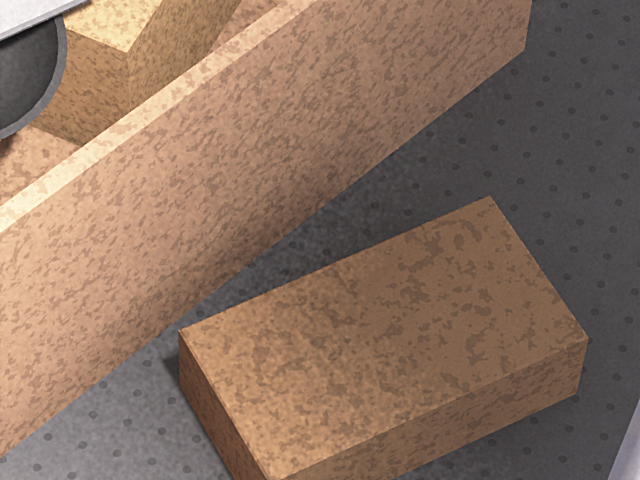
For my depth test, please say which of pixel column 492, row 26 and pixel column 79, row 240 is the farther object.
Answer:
pixel column 492, row 26
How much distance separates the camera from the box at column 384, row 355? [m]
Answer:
0.807 meters
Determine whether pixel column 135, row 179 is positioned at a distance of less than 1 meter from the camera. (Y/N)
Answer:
Y
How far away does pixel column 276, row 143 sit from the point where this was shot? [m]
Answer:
0.825 meters
